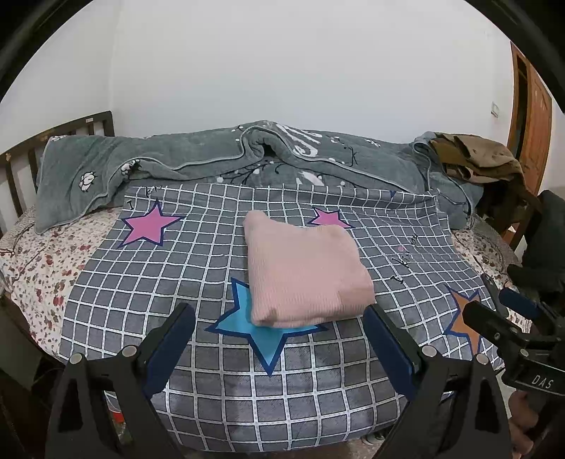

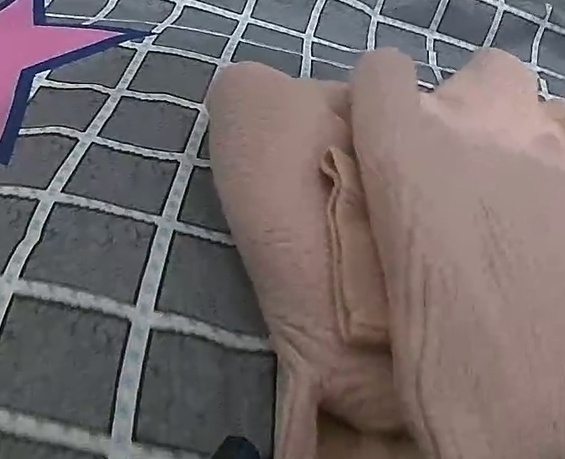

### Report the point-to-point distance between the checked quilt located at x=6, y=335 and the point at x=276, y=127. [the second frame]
107 mm.

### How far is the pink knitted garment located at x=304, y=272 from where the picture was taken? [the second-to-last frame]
320 mm.

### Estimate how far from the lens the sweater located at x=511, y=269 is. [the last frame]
128 mm.

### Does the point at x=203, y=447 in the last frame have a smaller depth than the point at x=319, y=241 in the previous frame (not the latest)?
Yep.

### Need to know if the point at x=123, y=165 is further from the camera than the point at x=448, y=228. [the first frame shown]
Nope.

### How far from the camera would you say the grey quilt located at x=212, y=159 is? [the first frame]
596 mm.

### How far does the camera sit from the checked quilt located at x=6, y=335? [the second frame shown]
122 mm.

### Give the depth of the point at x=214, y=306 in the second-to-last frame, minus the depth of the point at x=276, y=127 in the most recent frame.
147 mm.

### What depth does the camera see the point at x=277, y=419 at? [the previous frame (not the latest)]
221 mm.

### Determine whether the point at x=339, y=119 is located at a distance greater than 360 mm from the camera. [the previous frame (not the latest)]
Yep.

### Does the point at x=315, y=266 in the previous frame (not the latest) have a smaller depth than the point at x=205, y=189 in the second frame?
Nope.

